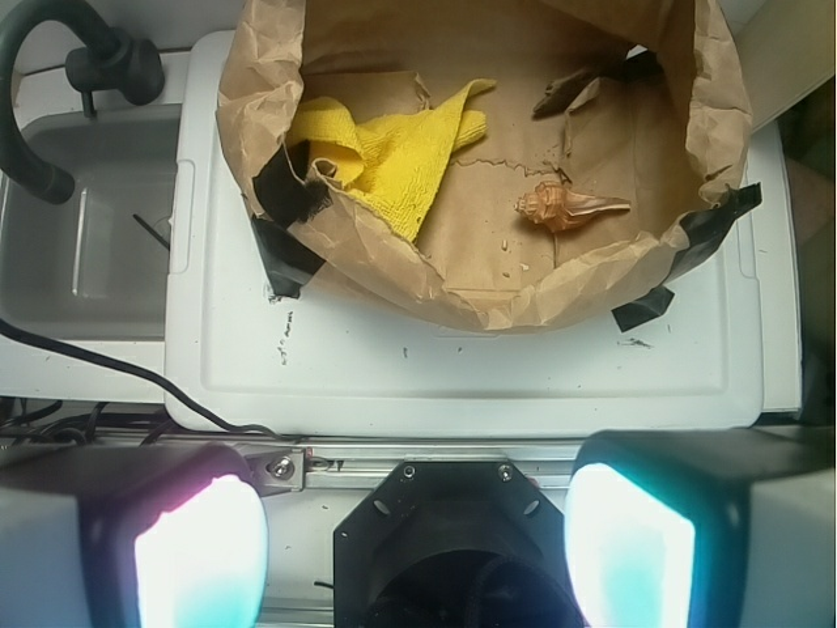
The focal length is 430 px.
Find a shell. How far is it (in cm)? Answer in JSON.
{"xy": [565, 206], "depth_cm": 26.9}
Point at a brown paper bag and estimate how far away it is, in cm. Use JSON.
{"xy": [394, 261], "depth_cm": 17.4}
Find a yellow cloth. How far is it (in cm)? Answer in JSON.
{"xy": [386, 151], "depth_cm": 28.2}
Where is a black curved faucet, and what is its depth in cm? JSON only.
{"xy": [126, 71], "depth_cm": 28.5}
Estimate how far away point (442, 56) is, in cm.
29.1
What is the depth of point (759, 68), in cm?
26.5
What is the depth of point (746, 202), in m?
0.171
